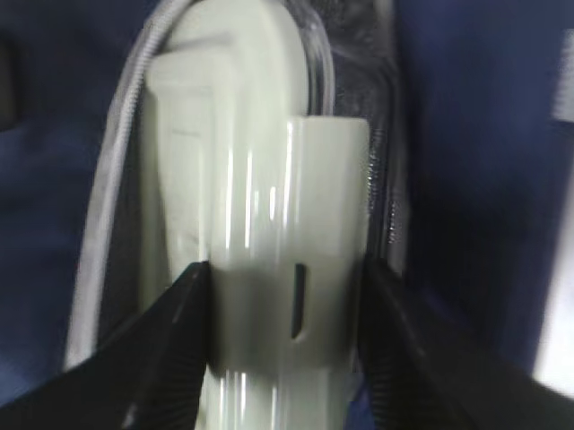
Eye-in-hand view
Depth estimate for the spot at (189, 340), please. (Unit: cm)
8.8 centimeters.
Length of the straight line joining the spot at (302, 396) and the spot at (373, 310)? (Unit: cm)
2.8 centimeters.
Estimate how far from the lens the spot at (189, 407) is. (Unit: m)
0.087 meters.
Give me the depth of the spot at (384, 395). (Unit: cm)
9.0 centimeters.
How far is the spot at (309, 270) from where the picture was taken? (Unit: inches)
3.9 inches.
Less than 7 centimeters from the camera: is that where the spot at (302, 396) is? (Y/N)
N.
